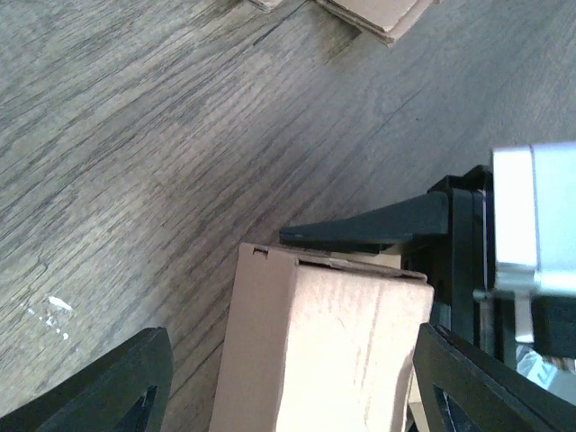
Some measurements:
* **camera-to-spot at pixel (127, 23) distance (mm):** 196
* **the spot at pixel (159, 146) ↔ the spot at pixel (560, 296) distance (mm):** 195
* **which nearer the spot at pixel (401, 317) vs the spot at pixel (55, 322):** spot at pixel (401, 317)
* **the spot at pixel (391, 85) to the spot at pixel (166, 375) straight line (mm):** 262
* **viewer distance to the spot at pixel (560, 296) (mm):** 92
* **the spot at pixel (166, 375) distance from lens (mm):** 92
